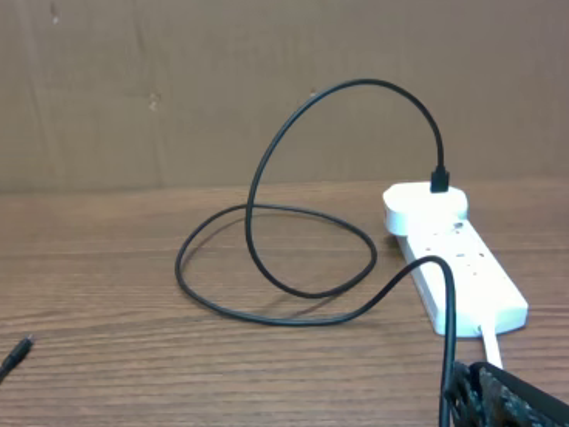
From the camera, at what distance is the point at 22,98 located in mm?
589

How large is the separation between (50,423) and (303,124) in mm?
420

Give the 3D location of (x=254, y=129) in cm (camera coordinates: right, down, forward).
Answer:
(-3.8, -10.2, 60.8)

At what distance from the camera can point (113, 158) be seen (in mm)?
626

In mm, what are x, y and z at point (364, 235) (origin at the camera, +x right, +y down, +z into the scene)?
(76, 22, 509)

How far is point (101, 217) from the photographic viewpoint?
572mm

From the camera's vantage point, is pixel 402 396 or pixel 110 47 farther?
pixel 110 47

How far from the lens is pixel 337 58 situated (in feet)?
1.874

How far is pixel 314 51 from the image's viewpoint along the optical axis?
567 millimetres

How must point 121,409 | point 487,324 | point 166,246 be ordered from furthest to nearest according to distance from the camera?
point 166,246
point 487,324
point 121,409

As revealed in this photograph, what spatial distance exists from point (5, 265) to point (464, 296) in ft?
1.396

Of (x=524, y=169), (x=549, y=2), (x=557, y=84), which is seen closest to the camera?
(x=549, y=2)

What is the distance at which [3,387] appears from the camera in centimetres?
33.6

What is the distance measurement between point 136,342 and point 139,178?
0.307 m

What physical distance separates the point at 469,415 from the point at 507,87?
0.563 metres

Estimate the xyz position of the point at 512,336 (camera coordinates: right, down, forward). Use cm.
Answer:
(15.9, 8.7, 37.9)

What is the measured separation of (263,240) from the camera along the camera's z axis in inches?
20.20

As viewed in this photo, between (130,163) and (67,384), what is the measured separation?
0.346 m

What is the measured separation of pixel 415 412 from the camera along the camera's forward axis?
32.1cm

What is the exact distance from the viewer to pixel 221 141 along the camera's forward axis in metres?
0.615

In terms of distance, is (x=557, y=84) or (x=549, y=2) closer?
(x=549, y=2)

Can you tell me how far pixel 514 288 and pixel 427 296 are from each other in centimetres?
6.1
